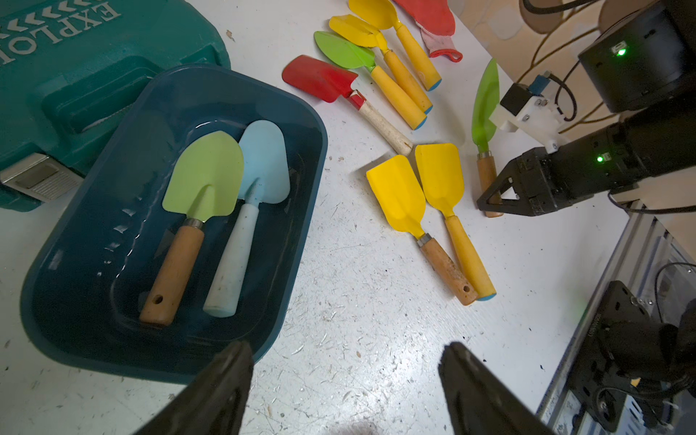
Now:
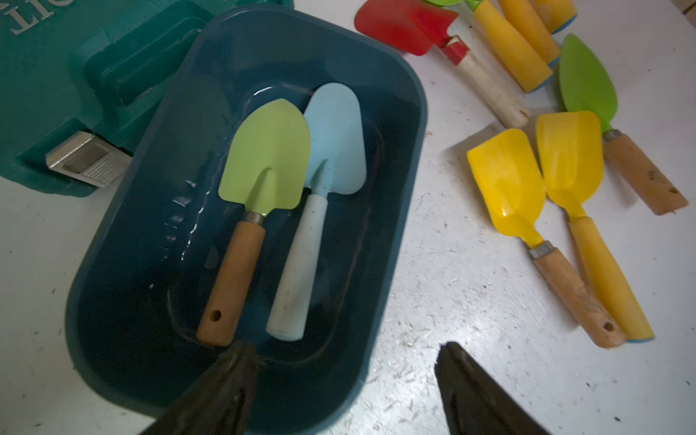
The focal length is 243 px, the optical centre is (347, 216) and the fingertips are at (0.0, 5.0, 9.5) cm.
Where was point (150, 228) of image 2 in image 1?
[98, 234]
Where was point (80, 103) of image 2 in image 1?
[37, 130]
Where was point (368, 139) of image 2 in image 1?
[291, 162]
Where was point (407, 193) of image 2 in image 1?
[312, 199]
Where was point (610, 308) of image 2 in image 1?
[469, 277]
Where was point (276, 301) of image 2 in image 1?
[213, 286]
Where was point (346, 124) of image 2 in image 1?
[273, 151]
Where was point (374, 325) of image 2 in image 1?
[285, 295]
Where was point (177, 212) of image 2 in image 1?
[123, 220]
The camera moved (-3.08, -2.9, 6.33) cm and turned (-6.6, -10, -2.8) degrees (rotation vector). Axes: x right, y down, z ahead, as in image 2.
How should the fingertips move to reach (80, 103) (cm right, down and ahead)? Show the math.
In image 1: (37, 130)
Lens distortion: small
Corrected for the turn = (37, 130) rotated by (6.6, 10, 2.8) degrees = (123, 103)
Disparity in x = 123 - 80 = 43 px
Pixels from centre = 123 - 347 = -224 px
Depth = (focal length * move right - pixels from centre * move ahead) / disparity = (243 * (-3.08) - (-224) * 6.33) / 43 = (-748.44 - (-1417.92)) / 43 = 669.48 / 43 = 15.6 cm
Right of the camera ≈ -17.2 cm
Down from the camera ≈ -6.8 cm
Offset = (right, down, depth) - fingertips = (-17.2, -6.8, 15.6) - (0.0, 5.0, 9.5) = (-17.2, -11.8, 6.1) cm
Would closing now pinch that exact spot? no
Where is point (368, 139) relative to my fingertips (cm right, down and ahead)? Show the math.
In image 1: (291, 162)
Lens distortion: small
Corrected for the turn = (291, 162) rotated by (6.6, 10, 2.8) degrees = (337, 132)
Disparity in x = 337 - 368 = -31 px
Pixels from centre = 337 - 347 = -10 px
Depth = (focal length * move right - pixels from centre * move ahead) / disparity = (243 * (-3.08) - (-10) * 6.33) / (-31) = (-748.44 - (-63.3)) / (-31) = -685.14 / (-31) = 22.1 cm
Right of the camera ≈ 2.0 cm
Down from the camera ≈ -6.6 cm
Offset = (right, down, depth) - fingertips = (2.0, -6.6, 22.1) - (0.0, 5.0, 9.5) = (2.0, -11.6, 12.6) cm
Would closing now pinch that exact spot? no
